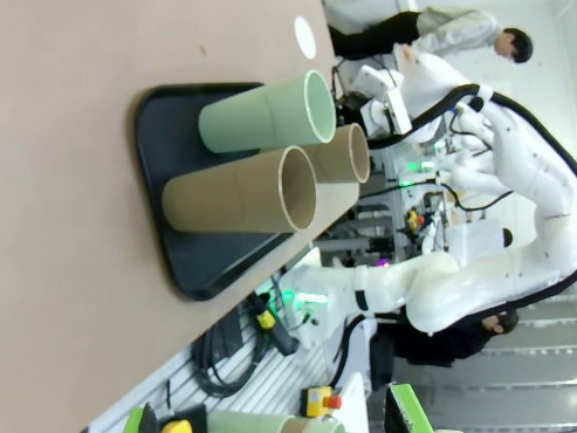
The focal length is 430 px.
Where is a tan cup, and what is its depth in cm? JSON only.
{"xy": [262, 192], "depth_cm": 39.3}
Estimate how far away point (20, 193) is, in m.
0.33
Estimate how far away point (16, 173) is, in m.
0.33
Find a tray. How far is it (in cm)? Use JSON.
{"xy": [205, 261], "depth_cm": 53.9}
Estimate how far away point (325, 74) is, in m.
0.95
